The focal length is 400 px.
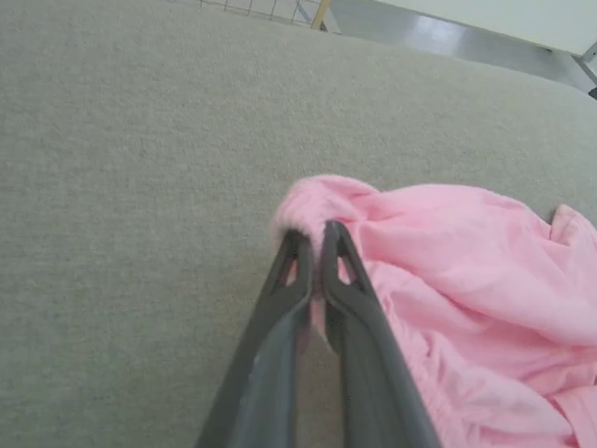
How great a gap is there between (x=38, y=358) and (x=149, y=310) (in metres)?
0.042

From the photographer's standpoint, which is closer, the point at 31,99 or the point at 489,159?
the point at 31,99

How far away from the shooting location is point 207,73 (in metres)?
0.255

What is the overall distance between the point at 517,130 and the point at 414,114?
0.426ft

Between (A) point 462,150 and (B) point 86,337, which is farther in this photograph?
(A) point 462,150

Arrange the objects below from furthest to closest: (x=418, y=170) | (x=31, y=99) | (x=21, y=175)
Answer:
(x=418, y=170) > (x=31, y=99) > (x=21, y=175)

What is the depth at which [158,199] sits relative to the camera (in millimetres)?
194

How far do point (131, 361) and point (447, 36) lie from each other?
1.333 m

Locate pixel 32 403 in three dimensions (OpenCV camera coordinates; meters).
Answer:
(-0.094, 0.063, 0.140)

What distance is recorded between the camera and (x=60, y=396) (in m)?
0.144

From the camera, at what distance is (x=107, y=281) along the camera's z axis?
16.7 centimetres

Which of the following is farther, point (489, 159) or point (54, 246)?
point (489, 159)

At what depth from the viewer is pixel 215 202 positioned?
20.5 cm

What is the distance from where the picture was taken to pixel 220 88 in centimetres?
25.1

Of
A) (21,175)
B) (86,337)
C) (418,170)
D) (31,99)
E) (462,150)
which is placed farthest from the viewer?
(462,150)

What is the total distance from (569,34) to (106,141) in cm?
164.4

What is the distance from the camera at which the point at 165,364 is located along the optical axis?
6.33 inches

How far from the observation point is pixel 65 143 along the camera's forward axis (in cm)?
19.1

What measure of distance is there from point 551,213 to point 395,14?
103.0 cm

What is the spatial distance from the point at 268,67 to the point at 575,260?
0.250 metres

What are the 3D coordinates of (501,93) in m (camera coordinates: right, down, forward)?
(0.217, -0.140, 0.409)

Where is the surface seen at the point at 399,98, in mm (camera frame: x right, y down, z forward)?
(84, -105, 323)

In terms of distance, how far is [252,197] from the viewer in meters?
0.214
